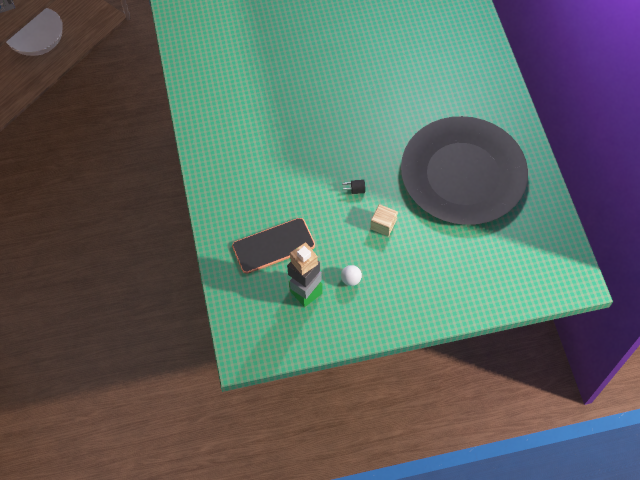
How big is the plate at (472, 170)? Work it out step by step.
Actual span ≈ 25.6 cm
Endpoints: (401, 170), (527, 170)
Apparent span = 527 - 401 = 126 px
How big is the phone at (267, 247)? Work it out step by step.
Actual span ≈ 15.3 cm
Endpoints: (237, 259), (309, 232)
Apparent span = √((309 - 237)² + (259 - 232)²) = 77 px
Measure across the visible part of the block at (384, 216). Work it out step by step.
Actual span ≈ 4.9 cm
Endpoints: (379, 231), (388, 208)
Apparent span = √((388 - 379)² + (231 - 208)²) = 25 px
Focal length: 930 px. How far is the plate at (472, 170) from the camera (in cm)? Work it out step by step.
Distance from the camera = focal length · actual span / apparent span = 930 · 25.6 / 126 = 189.0 cm
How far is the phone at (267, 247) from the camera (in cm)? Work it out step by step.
Distance from the camera = focal length · actual span / apparent span = 930 · 15.3 / 77 = 184.8 cm
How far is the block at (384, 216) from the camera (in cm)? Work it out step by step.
Distance from the camera = focal length · actual span / apparent span = 930 · 4.9 / 25 = 182.3 cm
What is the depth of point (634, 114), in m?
1.808
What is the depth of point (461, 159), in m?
1.931
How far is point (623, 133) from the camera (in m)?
1.873
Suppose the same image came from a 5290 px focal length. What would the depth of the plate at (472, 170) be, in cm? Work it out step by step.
Distance from the camera = focal length · actual span / apparent span = 5290 · 25.6 / 126 = 1074.8 cm
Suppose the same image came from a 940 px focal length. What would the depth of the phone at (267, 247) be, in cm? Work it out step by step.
Distance from the camera = focal length · actual span / apparent span = 940 · 15.3 / 77 = 186.8 cm
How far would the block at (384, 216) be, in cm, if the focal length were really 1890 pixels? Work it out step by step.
Distance from the camera = focal length · actual span / apparent span = 1890 · 4.9 / 25 = 370.4 cm
